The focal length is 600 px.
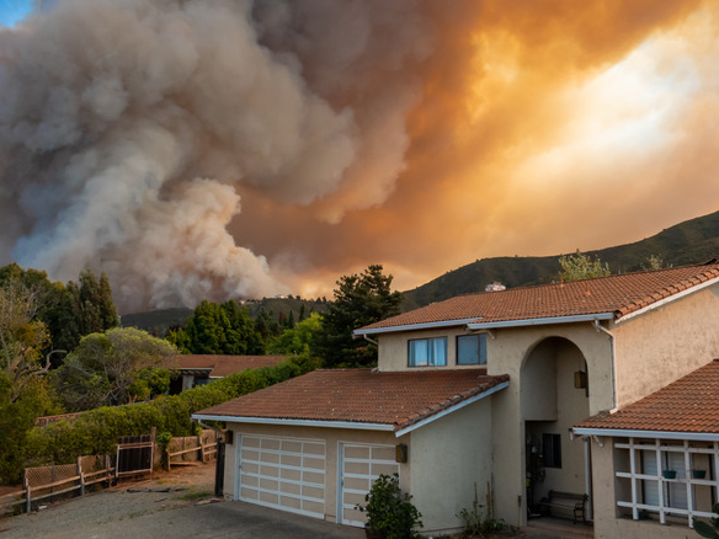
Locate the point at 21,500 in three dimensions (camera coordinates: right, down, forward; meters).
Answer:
(-11.65, 7.98, 21.36)

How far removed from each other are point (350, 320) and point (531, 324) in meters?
23.6

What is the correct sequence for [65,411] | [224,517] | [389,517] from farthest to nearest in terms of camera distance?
[65,411], [224,517], [389,517]

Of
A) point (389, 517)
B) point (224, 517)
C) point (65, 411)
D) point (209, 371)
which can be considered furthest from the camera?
point (209, 371)

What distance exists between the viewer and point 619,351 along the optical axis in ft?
44.5

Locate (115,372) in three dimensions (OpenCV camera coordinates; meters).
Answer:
(-16.99, 7.18, 42.82)

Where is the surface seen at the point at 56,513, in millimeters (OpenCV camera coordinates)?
(-9809, 7925, 19982)

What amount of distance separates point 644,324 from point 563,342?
9.01 ft

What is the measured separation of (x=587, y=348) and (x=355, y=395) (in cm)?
691

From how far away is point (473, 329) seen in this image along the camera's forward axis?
1596 centimetres

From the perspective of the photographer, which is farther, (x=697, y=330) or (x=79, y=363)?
(x=79, y=363)

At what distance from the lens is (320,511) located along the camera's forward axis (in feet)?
54.7

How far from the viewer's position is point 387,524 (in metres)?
13.6

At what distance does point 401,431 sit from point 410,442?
896 mm

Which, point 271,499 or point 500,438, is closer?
point 500,438

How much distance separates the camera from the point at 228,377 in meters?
33.0

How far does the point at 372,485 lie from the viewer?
14.9m

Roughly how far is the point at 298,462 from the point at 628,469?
9.11 metres

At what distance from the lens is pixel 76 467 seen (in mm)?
23195

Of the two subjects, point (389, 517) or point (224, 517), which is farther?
point (224, 517)

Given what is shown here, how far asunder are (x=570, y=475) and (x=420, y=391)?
4.53 meters

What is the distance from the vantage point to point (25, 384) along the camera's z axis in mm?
35087

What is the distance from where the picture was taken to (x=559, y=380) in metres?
16.5
